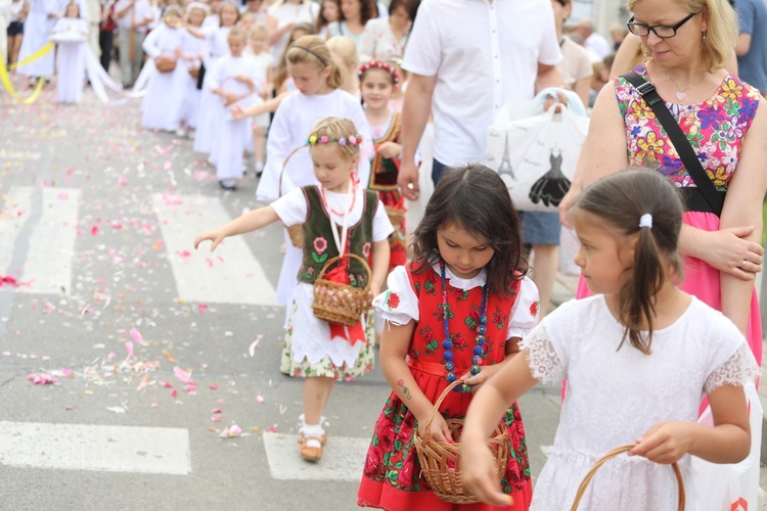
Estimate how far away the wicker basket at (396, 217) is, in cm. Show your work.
Edges: (393, 207), (393, 226)
Actual size ≈ 12.5 cm
Size in the image = 226 - 207 = 19 px
Focal length ≈ 1160 px
Distance = focal length * actual size / size in the image = 1160 * 12.5 / 19 = 763.2 cm
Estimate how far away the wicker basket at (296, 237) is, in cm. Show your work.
Edges: (297, 224), (297, 248)
Actual size ≈ 12.1 cm
Size in the image = 248 - 224 = 24 px
Distance = focal length * actual size / size in the image = 1160 * 12.1 / 24 = 584.8 cm
